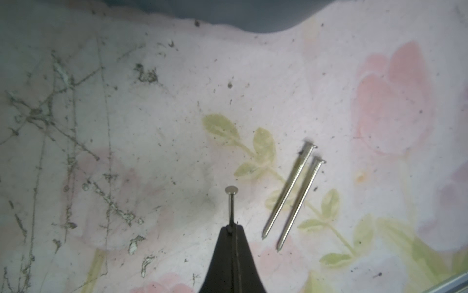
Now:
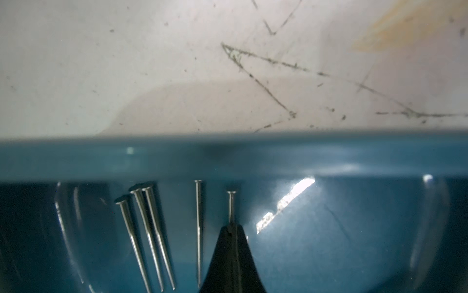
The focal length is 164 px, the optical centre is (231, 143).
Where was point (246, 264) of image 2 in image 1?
on the gripper
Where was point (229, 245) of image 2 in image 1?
on the gripper
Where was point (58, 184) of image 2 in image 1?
out of view
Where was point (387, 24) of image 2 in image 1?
out of view
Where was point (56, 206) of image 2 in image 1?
out of view
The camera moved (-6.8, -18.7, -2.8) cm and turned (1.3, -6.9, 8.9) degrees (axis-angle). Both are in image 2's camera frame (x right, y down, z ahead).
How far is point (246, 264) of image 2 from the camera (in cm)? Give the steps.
Match in image 1: it moves with the camera, so can't triangulate
Depth ≈ 6.7 cm
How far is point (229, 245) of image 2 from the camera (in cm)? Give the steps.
Match in image 1: it moves with the camera, so can't triangulate
Depth ≈ 7.8 cm
